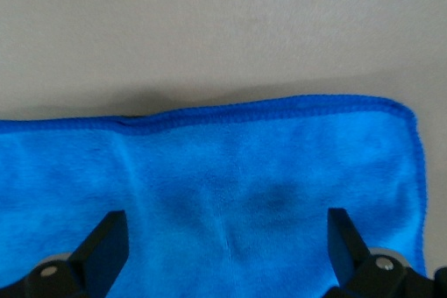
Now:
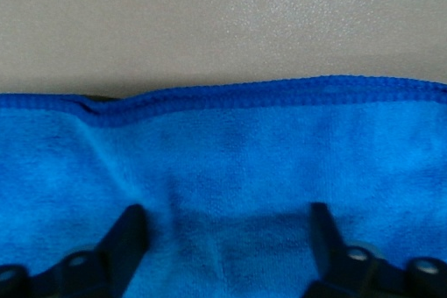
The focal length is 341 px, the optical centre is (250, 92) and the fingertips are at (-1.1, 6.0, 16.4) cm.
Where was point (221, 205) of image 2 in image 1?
[223, 195]
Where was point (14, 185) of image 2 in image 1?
[68, 186]
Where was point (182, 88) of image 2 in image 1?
[191, 108]
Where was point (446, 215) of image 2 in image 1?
[394, 196]
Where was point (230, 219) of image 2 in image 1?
[231, 205]
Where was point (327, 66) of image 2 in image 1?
[299, 87]
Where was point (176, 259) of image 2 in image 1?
[192, 237]
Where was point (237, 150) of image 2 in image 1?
[234, 154]
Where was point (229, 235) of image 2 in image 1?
[230, 217]
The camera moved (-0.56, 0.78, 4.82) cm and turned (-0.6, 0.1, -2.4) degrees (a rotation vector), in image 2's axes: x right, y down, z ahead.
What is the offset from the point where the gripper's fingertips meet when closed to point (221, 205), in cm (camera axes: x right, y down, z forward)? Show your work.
Same point in image 1: (223, 195)
Lens distortion: small
Without the rotation = (223, 195) rotated by (0.6, -0.1, 2.4) degrees = (218, 190)
Shift in y = 190 - 205 = -15 px
Pixels from centre = 190 - 92 = 98 px
Depth = (focal length * move down - pixels from centre * move ahead) / shift = (341 * 0.78 - 98 * 4.82) / (-15) = (265.98 - 472.36) / (-15) = -206.38 / (-15) = 13.8 cm
Right of the camera = (x - centre x) * depth / focal length = (221 - 250) * 13.8 / 341 = -1.2 cm
Down from the camera = (y - centre y) * depth / focal length = (205 - 92) * 13.8 / 341 = 4.6 cm
From the fingertips = (right, down, depth) - fingertips = (-1.2, 4.6, 13.8) - (-1.1, 6.0, 16.4) = (-0.1, -1.4, -2.6) cm
Would closing now pinch that exact spot? maybe
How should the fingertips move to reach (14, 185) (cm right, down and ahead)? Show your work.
Same point in image 1: (68, 186)
Lens distortion: small
Without the rotation = (68, 186) rotated by (0.6, -0.1, 2.4) degrees = (64, 175)
Shift in x = 64 - 14 = 50 px
Pixels from centre = 64 - 250 = -186 px
Depth = (focal length * move right - pixels from centre * move ahead) / shift = (341 * (-0.56) - (-186) * 4.82) / 50 = (-190.96 - (-896.52)) / 50 = 705.56 / 50 = 14.1 cm
Right of the camera ≈ -9.9 cm
Down from the camera ≈ 3.9 cm
From the fingertips = (right, down, depth) - fingertips = (-9.9, 3.9, 14.1) - (-1.1, 6.0, 16.4) = (-8.8, -2.1, -2.3) cm
Would closing now pinch that exact spot? no
